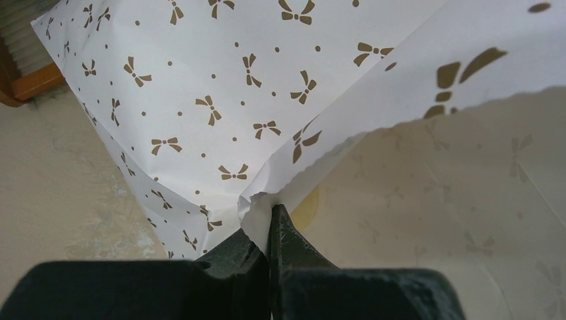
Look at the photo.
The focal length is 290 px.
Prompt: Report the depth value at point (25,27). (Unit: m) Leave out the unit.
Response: 0.320

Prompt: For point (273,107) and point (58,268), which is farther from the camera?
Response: point (273,107)

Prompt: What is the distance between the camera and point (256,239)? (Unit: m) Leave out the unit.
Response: 0.095

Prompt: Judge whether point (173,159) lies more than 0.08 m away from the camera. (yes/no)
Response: yes

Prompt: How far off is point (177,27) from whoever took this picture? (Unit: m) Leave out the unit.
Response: 0.160

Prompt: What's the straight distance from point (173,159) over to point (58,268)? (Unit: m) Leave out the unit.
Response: 0.139

